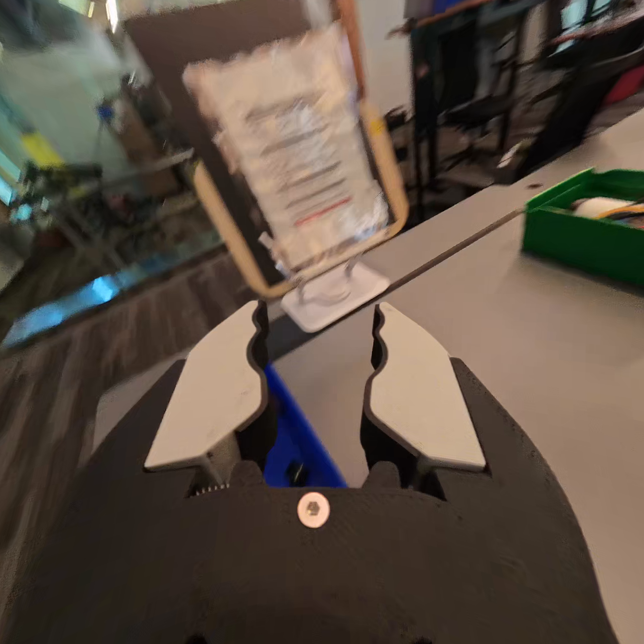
Distance, the spot at 496,566 to the spot at 83,55, in m? Answer in JSON.
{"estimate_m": 6.80}
distance the spot at 148,325 and the spot at 69,25
Answer in m. Answer in JSON.
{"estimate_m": 5.19}
From the camera's point of view, is the spot at 496,566 or the spot at 69,25 farther away? Answer in JSON.
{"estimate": "spot at 69,25"}
I need to know: is the spot at 148,325 nearer the camera than the spot at 83,55 is? Answer in JSON.
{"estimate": true}
